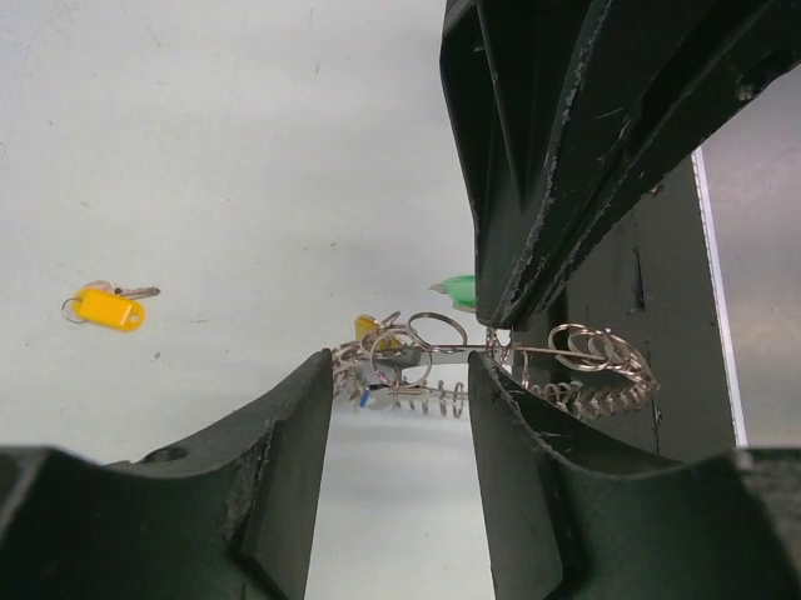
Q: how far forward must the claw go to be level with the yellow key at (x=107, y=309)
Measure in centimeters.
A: Roughly 13 cm.
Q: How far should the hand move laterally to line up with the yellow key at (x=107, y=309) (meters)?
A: Left: 0.20 m.
